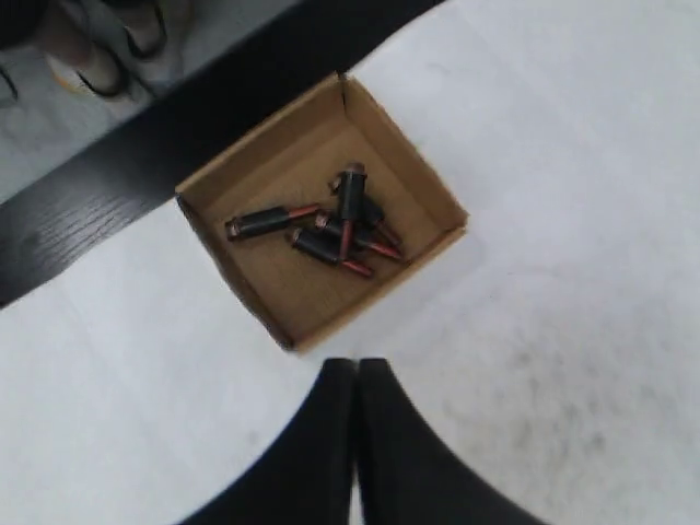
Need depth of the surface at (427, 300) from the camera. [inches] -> Around 16.0 in.
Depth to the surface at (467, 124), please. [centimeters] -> 43.7 cm.
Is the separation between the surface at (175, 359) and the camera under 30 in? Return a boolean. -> true
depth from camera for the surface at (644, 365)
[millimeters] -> That's 399 mm.
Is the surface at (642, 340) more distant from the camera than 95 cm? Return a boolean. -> false
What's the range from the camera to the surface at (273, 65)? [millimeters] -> The surface at (273, 65) sits about 444 mm away.
